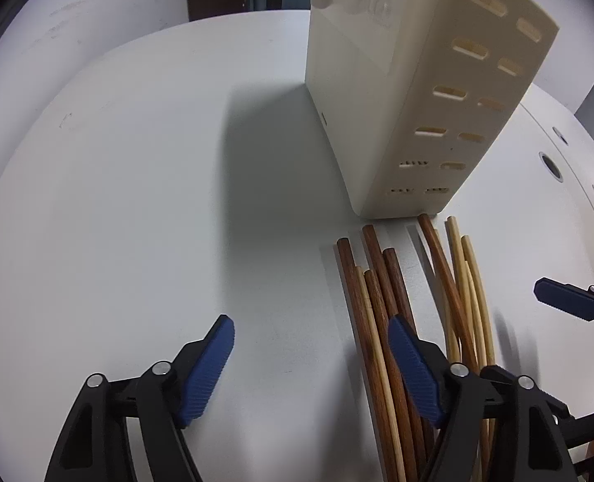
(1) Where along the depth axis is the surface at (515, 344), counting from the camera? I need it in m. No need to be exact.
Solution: 0.13 m from the camera.
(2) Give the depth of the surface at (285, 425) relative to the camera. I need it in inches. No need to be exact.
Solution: That's 4 in.
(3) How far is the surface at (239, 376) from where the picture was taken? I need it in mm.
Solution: The depth is 126 mm.
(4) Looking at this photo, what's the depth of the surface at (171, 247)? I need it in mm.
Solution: 162 mm or so.
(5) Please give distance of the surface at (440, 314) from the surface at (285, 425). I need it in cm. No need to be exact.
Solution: I get 12 cm.
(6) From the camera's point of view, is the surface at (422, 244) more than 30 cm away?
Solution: No.
